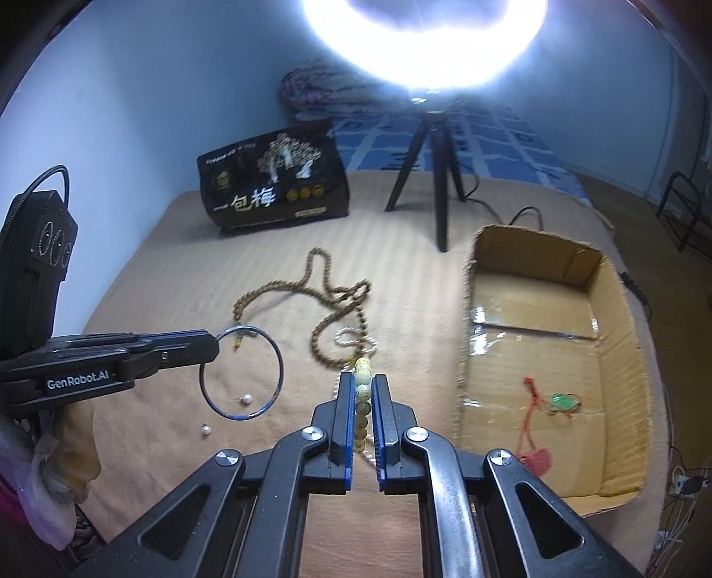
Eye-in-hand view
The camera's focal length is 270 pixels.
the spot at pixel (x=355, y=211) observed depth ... 41.8 cm
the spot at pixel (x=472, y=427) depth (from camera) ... 19.9 cm
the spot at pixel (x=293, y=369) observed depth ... 26.4 cm
